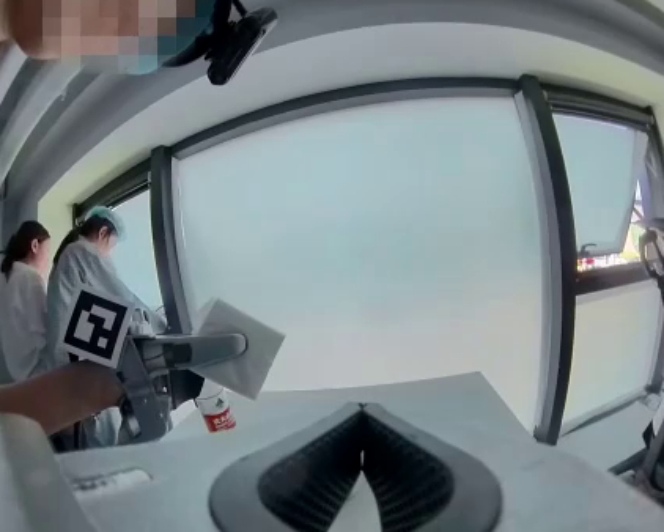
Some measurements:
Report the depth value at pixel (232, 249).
1014 millimeters or so.
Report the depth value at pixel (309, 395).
604 millimeters or so.
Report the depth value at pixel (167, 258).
984 millimeters or so.
